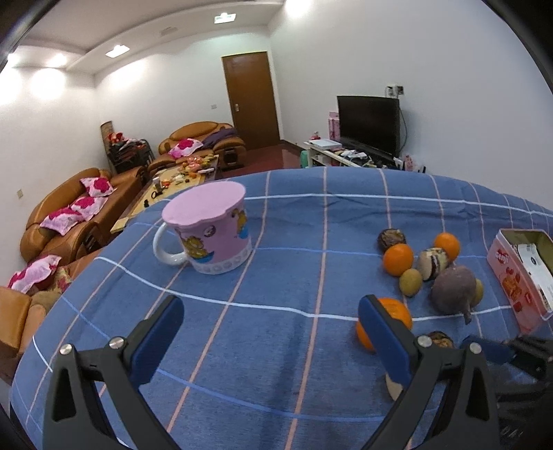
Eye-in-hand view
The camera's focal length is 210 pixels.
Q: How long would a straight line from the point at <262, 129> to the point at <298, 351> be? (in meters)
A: 4.35
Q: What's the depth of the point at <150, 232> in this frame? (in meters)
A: 0.29
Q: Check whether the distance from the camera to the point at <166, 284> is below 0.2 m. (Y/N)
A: N
